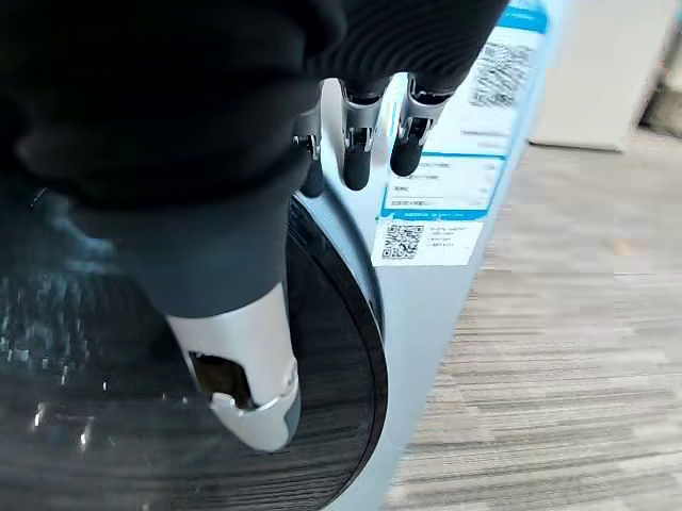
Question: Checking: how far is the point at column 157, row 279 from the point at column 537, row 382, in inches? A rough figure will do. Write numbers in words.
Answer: Thirty-seven inches

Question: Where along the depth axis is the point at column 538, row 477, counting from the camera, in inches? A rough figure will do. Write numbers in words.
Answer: Twenty-four inches

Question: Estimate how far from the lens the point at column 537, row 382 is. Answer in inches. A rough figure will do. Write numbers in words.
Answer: Thirty-two inches

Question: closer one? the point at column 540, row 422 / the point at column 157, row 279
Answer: The point at column 157, row 279

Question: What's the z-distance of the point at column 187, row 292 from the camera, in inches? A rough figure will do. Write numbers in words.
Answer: Three inches

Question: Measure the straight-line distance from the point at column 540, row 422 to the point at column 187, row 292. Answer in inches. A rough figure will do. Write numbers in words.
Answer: Thirty-four inches

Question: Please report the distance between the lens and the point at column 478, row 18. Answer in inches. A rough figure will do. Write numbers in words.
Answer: Three inches

